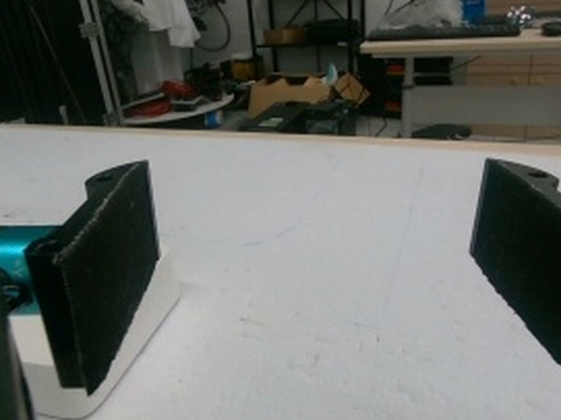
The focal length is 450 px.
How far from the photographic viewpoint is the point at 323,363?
19.1 centimetres

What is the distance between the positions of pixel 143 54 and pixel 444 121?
205.9 cm

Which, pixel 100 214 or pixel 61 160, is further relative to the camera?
pixel 61 160

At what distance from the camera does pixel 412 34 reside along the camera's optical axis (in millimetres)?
1391

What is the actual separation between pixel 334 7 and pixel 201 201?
311.3 centimetres

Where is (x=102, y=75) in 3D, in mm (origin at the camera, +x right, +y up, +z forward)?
(-946, 715, 2384)

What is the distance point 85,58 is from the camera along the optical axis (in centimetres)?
224.9

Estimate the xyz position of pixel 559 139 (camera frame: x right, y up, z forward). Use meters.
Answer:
(1.223, 0.308, 1.962)

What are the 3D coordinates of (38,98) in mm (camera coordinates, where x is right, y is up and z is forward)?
(-886, 409, 1638)

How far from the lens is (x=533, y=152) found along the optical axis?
1.274 feet

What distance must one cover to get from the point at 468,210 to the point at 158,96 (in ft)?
9.57

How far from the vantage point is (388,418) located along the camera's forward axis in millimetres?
164

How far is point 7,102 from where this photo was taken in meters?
1.50

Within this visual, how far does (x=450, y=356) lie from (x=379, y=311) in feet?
0.13

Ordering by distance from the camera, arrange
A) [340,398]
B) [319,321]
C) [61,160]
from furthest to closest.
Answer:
[61,160]
[319,321]
[340,398]

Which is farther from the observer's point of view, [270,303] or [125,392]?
[270,303]

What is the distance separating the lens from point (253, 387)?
183 mm

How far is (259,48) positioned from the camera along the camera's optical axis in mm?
3315

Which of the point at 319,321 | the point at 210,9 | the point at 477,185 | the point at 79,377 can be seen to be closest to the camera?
the point at 79,377

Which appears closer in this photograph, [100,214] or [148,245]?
[100,214]

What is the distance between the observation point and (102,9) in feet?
8.57

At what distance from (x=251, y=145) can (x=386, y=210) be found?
0.621 ft

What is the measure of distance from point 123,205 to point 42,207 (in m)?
0.31
